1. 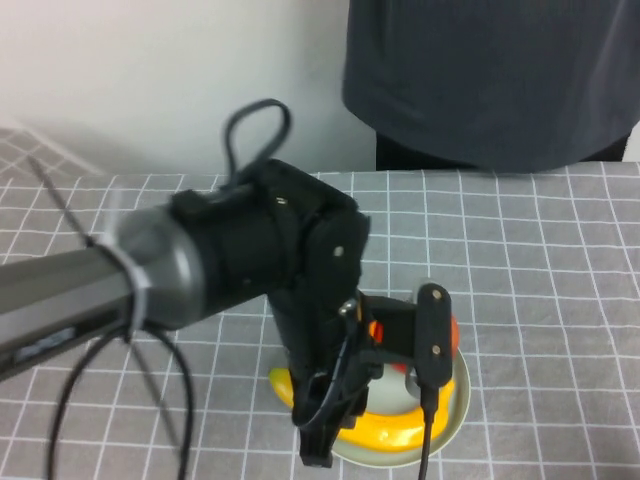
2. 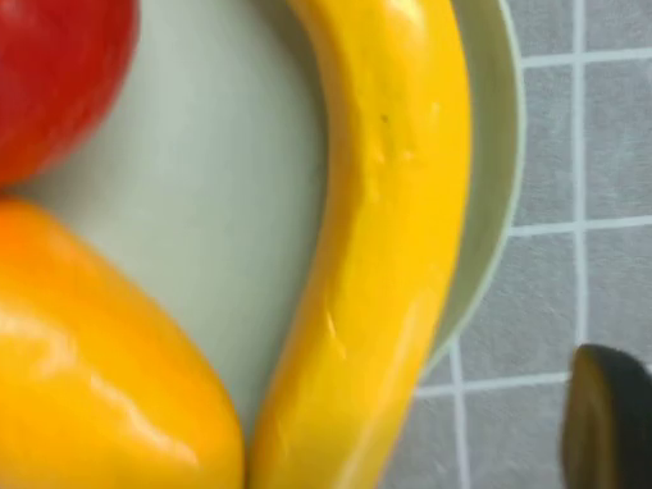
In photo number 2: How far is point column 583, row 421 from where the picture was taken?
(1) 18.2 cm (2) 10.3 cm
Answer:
(2) 10.3 cm
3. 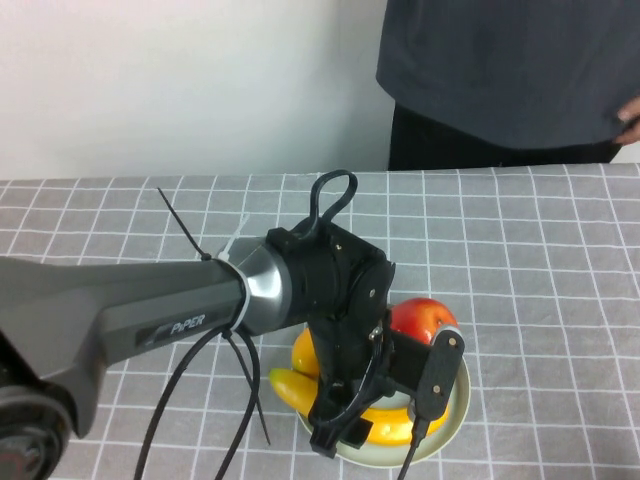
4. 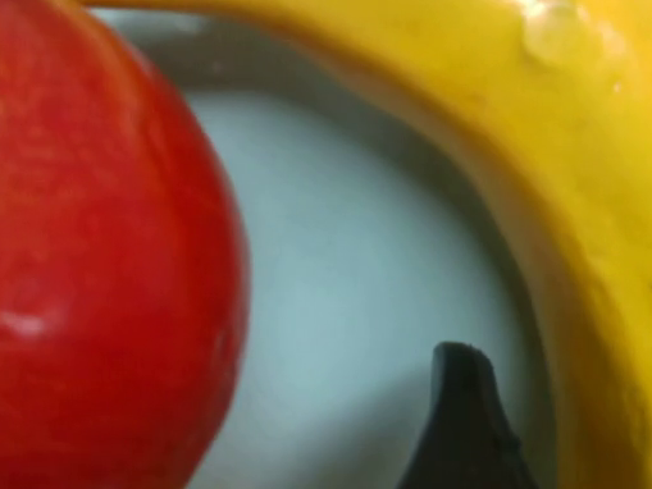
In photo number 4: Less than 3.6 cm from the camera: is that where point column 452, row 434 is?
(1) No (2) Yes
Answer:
(1) No
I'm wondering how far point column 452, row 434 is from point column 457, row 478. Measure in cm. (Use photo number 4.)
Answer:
0.9 cm
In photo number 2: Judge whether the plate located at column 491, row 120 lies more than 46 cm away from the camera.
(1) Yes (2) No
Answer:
(2) No
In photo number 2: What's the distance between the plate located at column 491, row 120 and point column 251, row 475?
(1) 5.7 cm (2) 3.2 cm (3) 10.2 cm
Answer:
(3) 10.2 cm
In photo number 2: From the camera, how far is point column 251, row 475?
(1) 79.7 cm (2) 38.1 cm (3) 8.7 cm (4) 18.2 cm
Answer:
(4) 18.2 cm
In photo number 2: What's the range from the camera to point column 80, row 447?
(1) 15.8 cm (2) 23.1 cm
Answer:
(1) 15.8 cm
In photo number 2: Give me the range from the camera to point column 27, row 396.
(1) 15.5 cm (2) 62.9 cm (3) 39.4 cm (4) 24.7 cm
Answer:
(1) 15.5 cm
